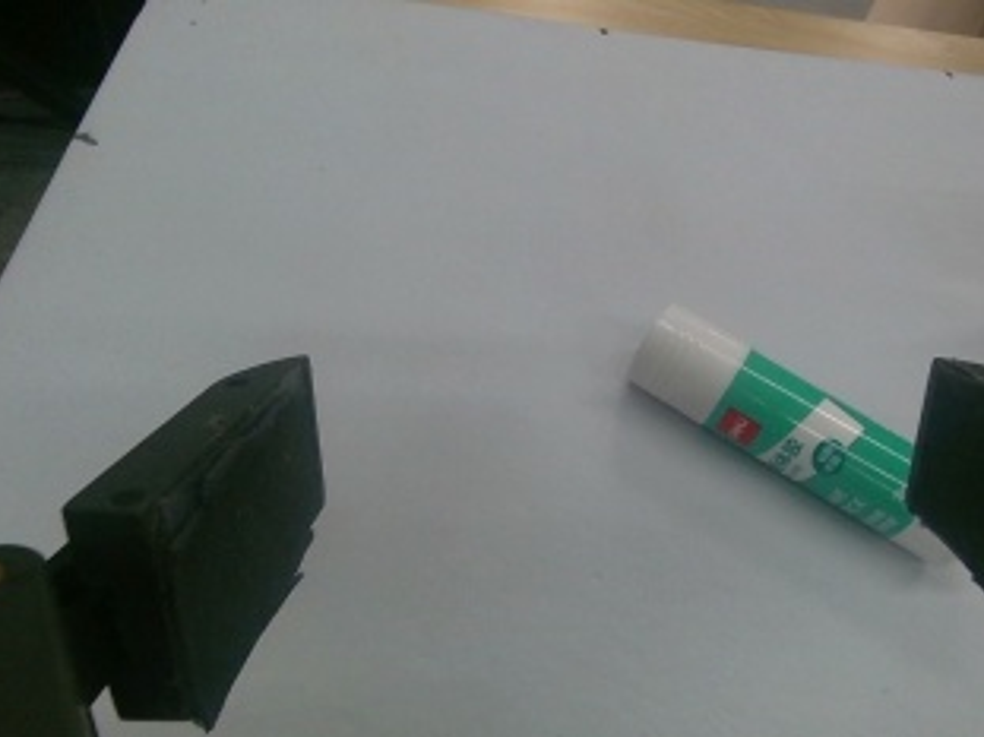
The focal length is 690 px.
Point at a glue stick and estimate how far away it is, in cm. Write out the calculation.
Position in the image: (783, 431)
Edge pixels: (782, 472), (827, 396)
Apparent span = √((827 − 782)² + (472 − 396)²) = 88 px
Physical span ≈ 2.3 cm
Distance = focal length × physical span ÷ apparent span = 690 × 2.3 ÷ 88 = 18.0 cm
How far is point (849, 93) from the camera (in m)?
0.35
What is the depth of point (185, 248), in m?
0.21
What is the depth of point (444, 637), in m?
0.15
